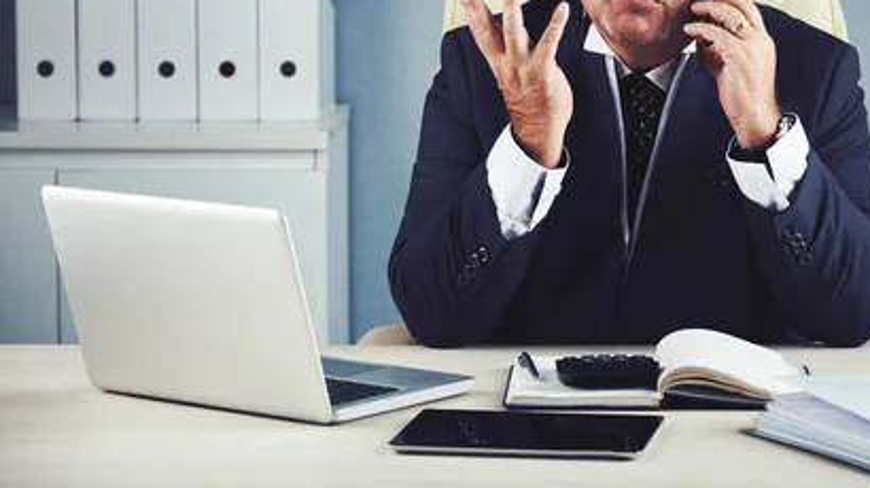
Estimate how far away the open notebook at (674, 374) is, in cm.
135.2
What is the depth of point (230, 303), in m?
1.308
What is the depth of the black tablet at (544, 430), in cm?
123.8
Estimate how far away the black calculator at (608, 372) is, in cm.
139.6
